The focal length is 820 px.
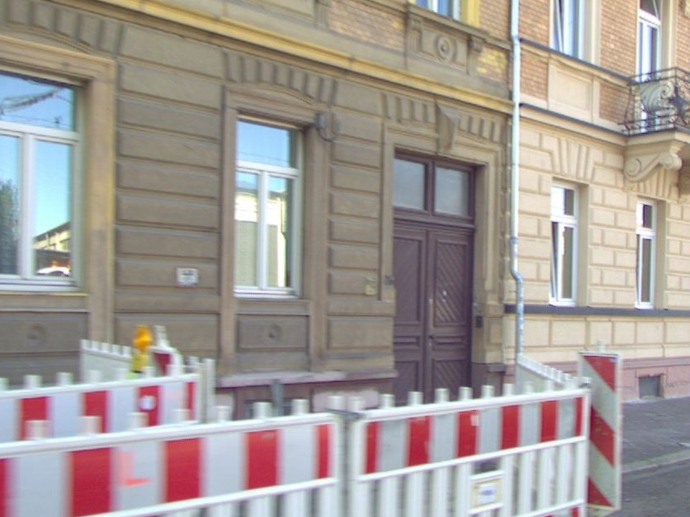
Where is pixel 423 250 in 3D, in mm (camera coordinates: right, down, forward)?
(1009, -92, 10766)

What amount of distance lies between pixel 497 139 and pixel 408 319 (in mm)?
2797

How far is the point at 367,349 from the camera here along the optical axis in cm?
972

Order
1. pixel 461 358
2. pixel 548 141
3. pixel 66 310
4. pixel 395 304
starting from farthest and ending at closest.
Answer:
pixel 548 141 → pixel 461 358 → pixel 395 304 → pixel 66 310

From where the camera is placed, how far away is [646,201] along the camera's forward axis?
1493cm

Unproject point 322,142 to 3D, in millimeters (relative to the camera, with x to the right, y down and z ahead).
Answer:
(-256, -1244, 9331)

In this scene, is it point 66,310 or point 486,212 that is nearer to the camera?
point 66,310

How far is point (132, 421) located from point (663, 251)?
1197cm

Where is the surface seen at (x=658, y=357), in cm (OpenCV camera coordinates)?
(537, 165, 1415)

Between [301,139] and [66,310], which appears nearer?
[66,310]

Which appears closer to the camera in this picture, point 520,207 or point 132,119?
point 132,119

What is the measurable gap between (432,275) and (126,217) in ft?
14.7

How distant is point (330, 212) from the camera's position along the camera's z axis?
30.9 ft

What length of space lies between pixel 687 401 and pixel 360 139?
745 cm

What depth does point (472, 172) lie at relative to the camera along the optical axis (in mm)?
11429

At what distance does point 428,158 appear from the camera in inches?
427

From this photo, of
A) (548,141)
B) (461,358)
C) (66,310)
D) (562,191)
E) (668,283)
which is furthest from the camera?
(668,283)

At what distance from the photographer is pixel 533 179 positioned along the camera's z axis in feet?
39.1

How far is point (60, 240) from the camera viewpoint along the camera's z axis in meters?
8.11

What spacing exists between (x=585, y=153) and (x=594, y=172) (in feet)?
1.26

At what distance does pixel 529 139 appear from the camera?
467 inches

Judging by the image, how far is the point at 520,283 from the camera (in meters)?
11.3

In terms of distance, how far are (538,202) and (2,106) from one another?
729cm
